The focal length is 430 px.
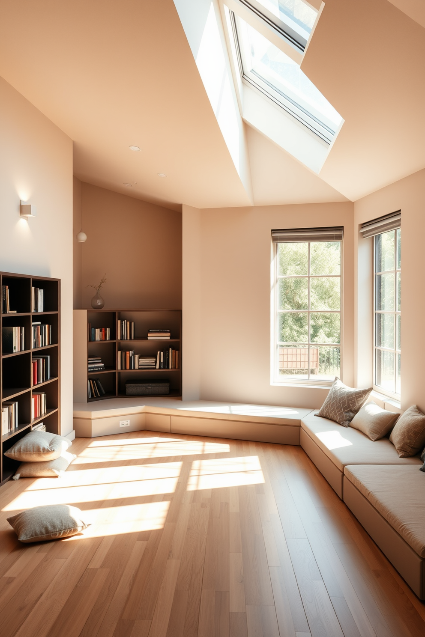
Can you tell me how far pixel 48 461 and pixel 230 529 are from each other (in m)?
1.77

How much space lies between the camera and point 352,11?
231 cm

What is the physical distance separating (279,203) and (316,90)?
1611mm

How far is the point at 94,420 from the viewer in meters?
5.07

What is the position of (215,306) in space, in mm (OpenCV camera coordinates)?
(43, -158, 5750)

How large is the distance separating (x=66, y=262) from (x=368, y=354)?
3.60m

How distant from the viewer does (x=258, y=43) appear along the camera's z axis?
3.94m

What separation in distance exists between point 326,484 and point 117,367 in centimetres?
320

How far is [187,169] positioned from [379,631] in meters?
4.15

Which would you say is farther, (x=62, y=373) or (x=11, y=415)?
(x=62, y=373)

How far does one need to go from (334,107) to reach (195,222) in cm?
278

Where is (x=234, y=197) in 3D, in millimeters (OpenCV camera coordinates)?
(265, -1490, 5273)

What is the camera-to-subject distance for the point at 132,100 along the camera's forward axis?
332cm

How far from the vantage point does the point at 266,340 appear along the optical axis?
220 inches

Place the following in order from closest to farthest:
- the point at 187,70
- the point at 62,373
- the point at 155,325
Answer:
the point at 187,70 → the point at 62,373 → the point at 155,325

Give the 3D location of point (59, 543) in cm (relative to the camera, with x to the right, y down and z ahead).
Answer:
(-99, 146, 278)

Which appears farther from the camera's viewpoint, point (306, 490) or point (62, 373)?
point (62, 373)

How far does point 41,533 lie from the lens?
8.98 feet

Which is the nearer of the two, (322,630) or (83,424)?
(322,630)

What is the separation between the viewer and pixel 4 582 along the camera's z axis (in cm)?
234

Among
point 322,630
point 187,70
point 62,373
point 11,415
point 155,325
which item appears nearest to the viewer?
point 322,630

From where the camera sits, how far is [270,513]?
322cm

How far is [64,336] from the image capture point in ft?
15.1
